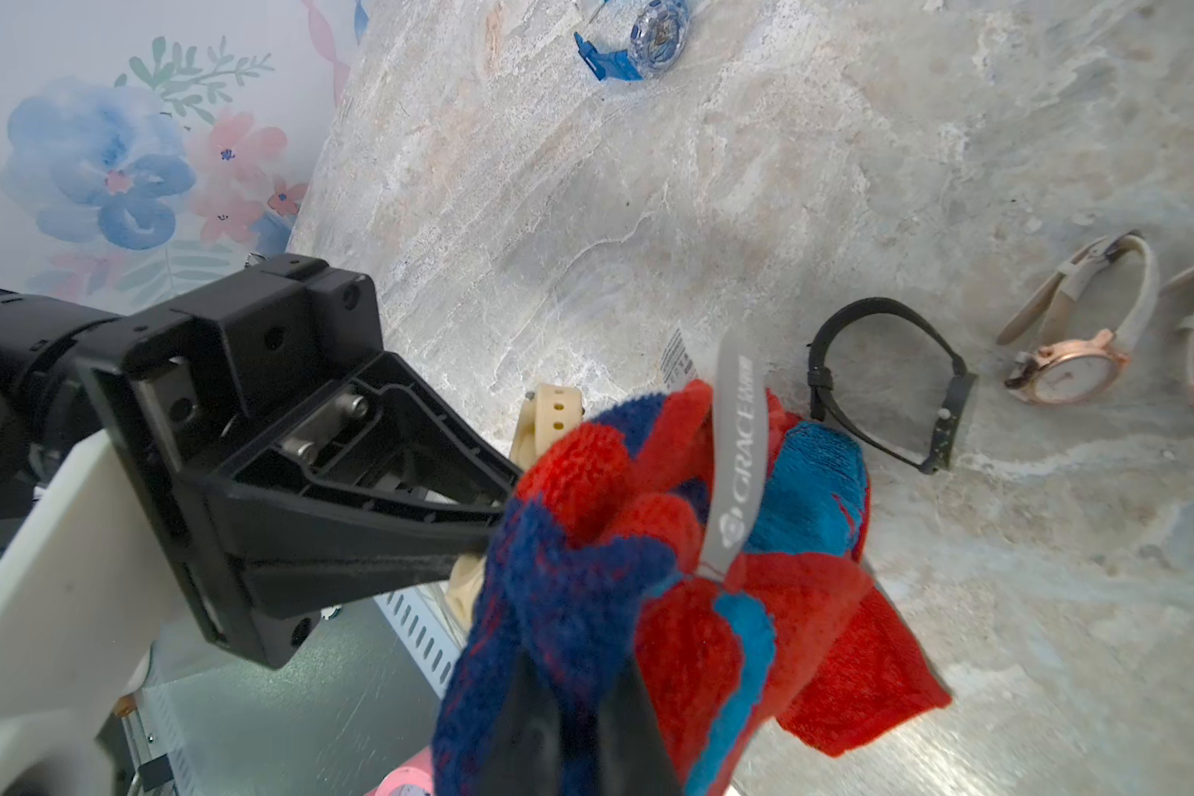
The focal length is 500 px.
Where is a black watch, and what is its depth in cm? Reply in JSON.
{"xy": [879, 304], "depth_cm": 24.4}
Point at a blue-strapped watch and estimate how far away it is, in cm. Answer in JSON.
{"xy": [660, 28], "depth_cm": 30.5}
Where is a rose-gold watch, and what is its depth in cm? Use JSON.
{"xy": [1067, 373], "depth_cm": 19.9}
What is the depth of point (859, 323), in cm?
25.4
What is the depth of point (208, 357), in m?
0.131
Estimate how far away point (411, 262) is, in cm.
44.8
